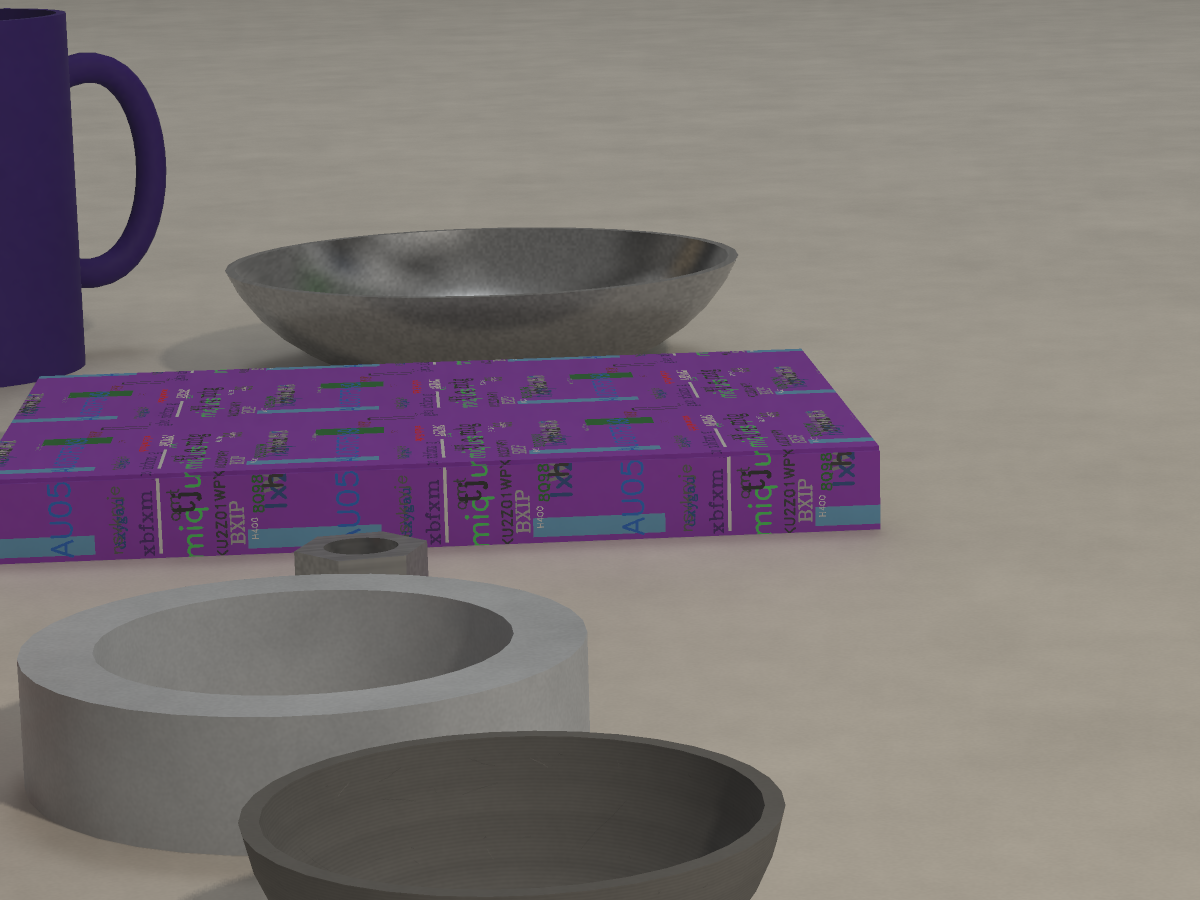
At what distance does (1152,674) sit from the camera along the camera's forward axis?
0.636 meters

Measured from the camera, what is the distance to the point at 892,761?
582 millimetres

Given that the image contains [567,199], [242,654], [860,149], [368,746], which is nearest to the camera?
[368,746]

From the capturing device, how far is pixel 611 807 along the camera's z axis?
1.652 feet

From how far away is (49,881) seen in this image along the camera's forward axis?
52.8cm

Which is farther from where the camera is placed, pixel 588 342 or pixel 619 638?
pixel 588 342

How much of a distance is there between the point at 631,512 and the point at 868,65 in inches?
56.70

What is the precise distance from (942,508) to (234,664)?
0.763 feet

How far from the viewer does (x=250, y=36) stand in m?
2.633

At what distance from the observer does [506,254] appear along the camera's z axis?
107.3 cm

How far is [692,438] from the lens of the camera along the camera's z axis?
783 millimetres

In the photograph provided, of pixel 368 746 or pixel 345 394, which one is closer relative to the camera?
pixel 368 746

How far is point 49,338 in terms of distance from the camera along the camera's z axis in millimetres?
1010

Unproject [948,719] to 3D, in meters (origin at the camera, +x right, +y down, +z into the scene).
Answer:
(0.066, 0.051, 0.608)

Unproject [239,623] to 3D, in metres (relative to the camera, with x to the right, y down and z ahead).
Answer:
(-0.069, 0.033, 0.619)

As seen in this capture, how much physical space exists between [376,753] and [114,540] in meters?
0.270

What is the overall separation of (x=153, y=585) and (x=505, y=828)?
0.245 meters

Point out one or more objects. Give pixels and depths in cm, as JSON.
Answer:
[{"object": "bowl", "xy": [480, 273], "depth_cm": 107.0}]
